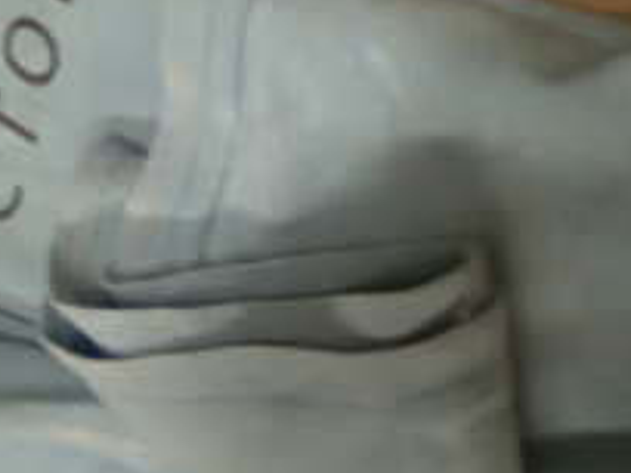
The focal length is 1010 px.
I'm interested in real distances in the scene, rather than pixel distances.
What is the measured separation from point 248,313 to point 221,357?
0.40 inches

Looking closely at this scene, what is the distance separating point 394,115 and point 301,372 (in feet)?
0.17

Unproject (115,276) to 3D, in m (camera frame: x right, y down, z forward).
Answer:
(-0.045, 0.009, 0.220)

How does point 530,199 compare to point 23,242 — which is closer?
point 530,199

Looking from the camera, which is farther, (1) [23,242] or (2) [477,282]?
(1) [23,242]

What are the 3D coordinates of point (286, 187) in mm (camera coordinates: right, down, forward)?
(-6, -10, 205)

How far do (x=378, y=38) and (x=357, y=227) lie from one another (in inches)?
1.48

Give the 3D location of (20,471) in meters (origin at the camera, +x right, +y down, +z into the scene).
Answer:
(-0.067, 0.053, 0.223)

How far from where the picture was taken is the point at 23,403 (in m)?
0.22

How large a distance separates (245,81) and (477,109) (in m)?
0.05

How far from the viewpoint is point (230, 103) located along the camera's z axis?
0.665 ft

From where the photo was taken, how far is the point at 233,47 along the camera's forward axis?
0.654 feet

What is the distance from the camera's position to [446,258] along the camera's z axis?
7.54 inches

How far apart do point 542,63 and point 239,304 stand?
0.244ft

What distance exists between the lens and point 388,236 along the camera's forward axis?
0.663 feet

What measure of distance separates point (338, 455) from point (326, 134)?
0.06 metres

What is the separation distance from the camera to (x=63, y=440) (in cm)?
21.8

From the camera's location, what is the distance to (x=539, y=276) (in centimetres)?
19.6

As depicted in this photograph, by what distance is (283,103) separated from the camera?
200 millimetres

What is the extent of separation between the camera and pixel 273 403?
0.663 feet
